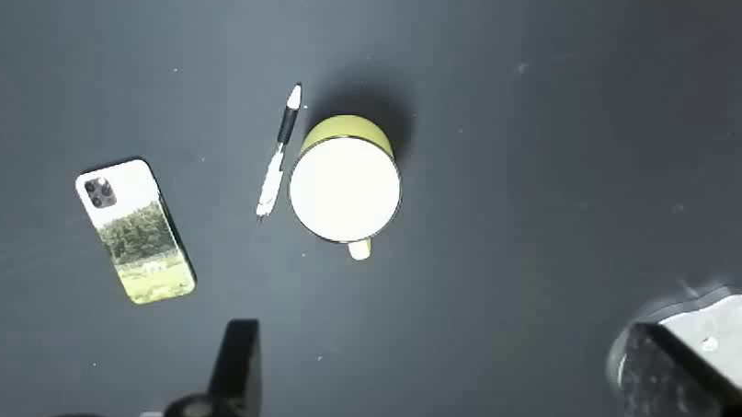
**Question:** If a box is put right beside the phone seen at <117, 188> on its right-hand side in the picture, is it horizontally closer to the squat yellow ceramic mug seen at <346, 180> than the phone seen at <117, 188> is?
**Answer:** yes

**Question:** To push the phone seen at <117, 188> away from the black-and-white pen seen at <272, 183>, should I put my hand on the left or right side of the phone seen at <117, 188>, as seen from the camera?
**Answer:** right

